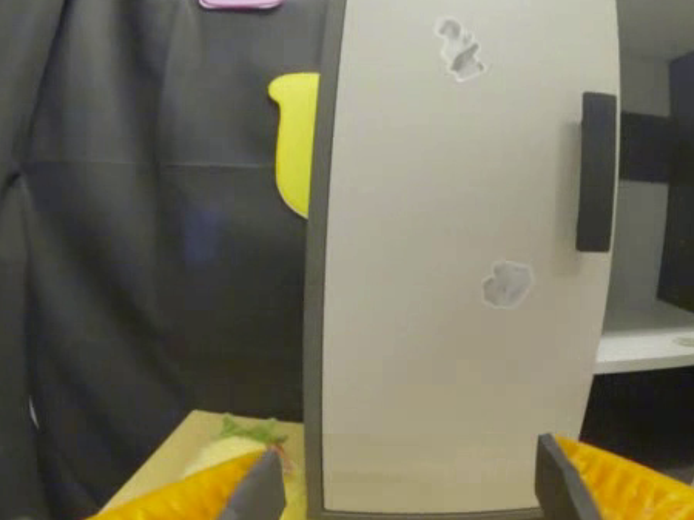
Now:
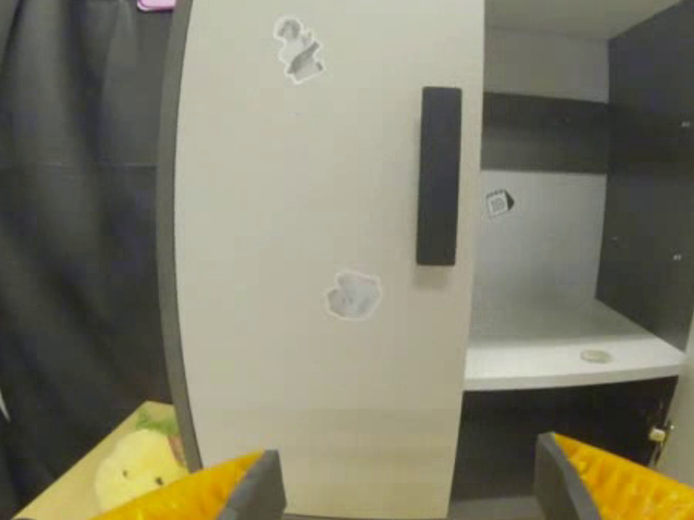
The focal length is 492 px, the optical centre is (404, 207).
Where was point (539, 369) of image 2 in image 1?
[647, 353]
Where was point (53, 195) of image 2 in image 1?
[105, 193]
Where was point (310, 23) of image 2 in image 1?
[469, 25]
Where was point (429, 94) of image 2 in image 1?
[587, 98]
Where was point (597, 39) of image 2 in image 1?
[659, 59]
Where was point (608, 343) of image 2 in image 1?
[691, 331]
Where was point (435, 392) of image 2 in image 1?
[571, 375]
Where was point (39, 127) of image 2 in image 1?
[91, 122]
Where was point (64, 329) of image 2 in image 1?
[109, 334]
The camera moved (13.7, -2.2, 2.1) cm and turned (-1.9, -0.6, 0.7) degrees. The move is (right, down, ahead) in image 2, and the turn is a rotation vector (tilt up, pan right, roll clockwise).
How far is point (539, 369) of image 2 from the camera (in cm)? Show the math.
Match in image 1: (647, 353)
Lens distortion: too large to triangulate
Estimated depth ≈ 46.2 cm
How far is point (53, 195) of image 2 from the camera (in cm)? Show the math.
Match in image 1: (105, 193)
Lens distortion: too large to triangulate
Estimated depth ≈ 80.6 cm
